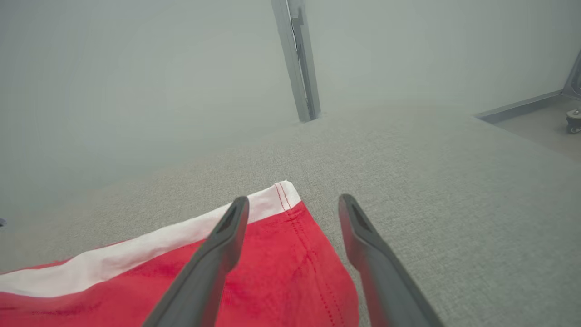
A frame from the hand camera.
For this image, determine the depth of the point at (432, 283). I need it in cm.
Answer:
13.3 cm
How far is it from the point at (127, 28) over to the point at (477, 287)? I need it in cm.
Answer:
66.8 cm
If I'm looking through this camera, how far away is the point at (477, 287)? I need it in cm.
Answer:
12.6 cm
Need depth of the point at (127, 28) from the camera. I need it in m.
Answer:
0.448 m
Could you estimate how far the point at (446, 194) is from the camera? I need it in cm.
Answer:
18.0 cm
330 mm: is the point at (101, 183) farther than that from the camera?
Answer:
Yep
